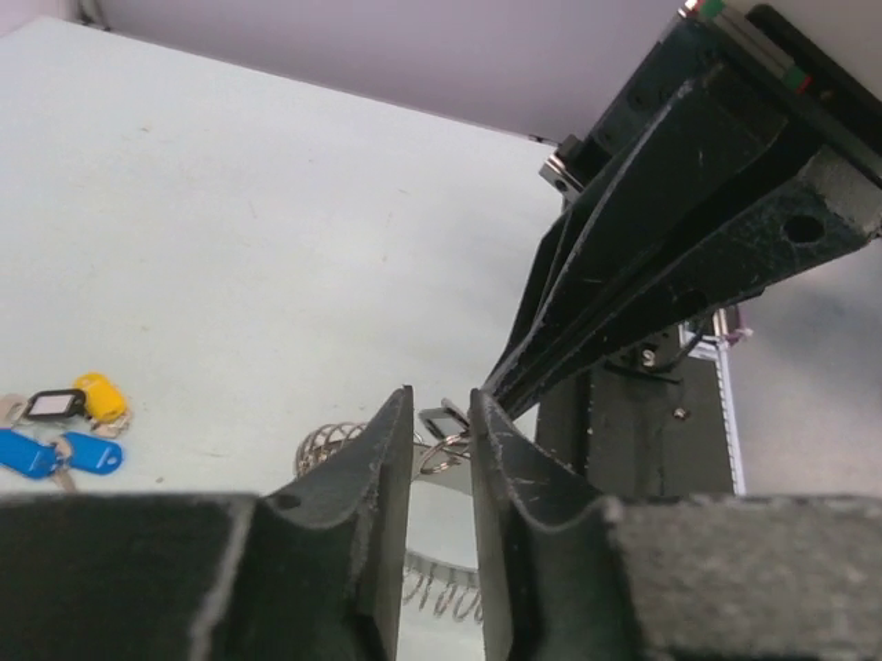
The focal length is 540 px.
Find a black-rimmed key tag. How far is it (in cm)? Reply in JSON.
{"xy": [50, 405], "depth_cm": 36.8}
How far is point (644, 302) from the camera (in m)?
0.147
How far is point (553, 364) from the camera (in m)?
0.163
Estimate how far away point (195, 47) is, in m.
0.756
